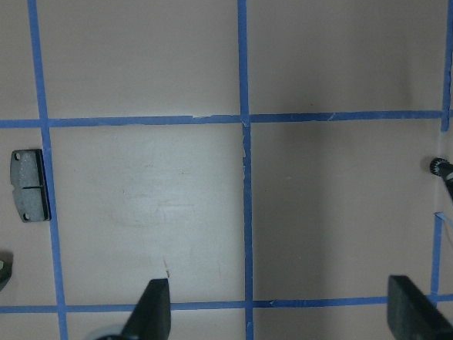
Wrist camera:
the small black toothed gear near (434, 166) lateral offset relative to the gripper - 21.2 centimetres to the right.
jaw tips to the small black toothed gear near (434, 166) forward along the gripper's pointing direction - 28.1 centimetres.
